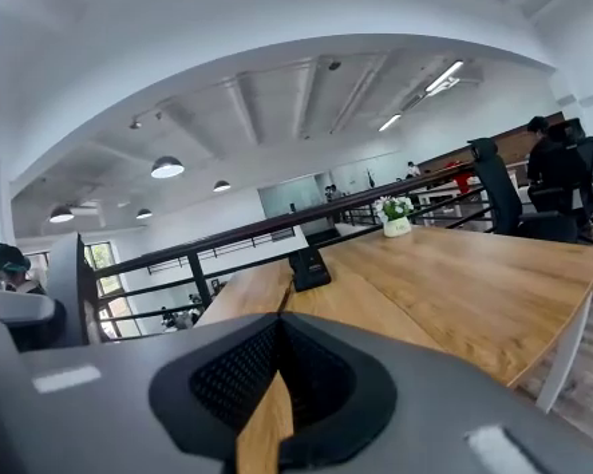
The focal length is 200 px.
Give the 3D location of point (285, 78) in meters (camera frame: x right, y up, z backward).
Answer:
(-0.177, 3.266, -3.448)

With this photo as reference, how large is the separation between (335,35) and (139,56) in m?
1.532

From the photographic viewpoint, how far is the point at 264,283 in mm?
826

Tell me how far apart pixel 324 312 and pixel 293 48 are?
5.542ft

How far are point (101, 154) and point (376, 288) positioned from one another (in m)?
5.634

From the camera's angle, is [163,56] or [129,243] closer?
[163,56]

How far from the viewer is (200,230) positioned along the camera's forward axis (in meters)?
6.305

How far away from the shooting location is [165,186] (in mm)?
5990

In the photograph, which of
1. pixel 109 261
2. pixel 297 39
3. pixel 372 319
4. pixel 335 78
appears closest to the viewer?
pixel 372 319

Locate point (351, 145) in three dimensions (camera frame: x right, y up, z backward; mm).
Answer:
(2082, 3358, -6953)

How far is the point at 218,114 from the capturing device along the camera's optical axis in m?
4.097

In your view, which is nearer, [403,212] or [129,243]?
[403,212]

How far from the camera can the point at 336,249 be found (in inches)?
41.09

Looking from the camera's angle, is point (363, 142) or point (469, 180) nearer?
point (469, 180)

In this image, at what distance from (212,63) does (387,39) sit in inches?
56.15

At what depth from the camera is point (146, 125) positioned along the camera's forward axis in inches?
124.98

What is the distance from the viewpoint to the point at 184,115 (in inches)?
141.78

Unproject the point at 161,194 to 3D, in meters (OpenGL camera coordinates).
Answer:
(-4.640, 1.370, -5.997)

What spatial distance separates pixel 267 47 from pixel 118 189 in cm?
604.9

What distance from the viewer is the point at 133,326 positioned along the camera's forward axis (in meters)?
5.292

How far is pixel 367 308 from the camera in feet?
1.481

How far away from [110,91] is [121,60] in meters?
0.287

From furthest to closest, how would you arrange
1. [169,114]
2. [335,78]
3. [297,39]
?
[335,78] > [169,114] > [297,39]
